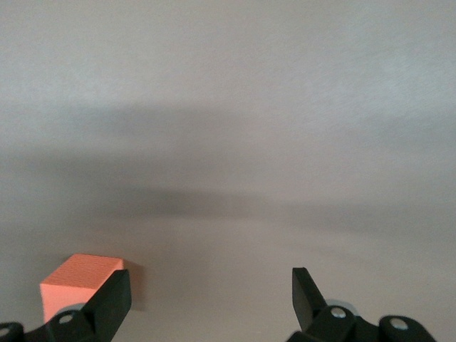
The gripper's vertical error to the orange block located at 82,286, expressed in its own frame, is 68 mm down.
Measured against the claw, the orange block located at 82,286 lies left.
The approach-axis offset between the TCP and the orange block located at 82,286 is 106 mm.
